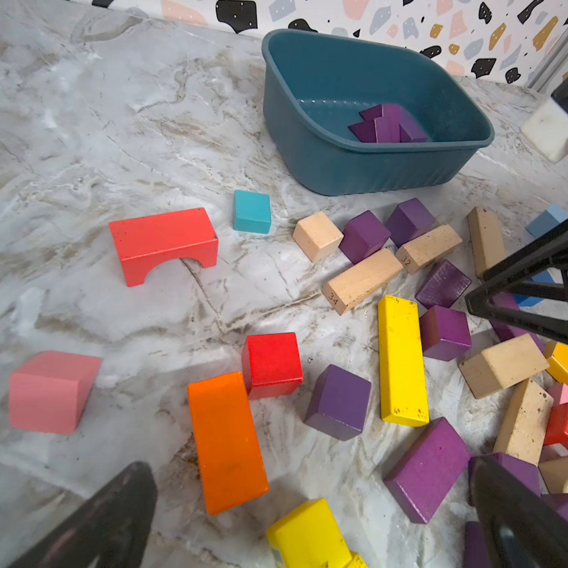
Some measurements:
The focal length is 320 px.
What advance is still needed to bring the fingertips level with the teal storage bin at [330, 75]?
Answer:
14.4 inches
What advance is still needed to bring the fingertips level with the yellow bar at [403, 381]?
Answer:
4.2 inches
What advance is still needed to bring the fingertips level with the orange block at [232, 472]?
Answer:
1.4 inches
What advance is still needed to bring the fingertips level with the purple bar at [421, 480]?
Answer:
2.4 inches
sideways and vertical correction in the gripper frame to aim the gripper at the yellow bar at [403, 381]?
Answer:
2.3 inches right, then 2.4 inches down
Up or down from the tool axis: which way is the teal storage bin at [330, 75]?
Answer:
up
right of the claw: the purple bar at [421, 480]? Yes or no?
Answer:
yes
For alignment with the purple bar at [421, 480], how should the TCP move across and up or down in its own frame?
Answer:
2.5 inches right, then 3.7 inches down
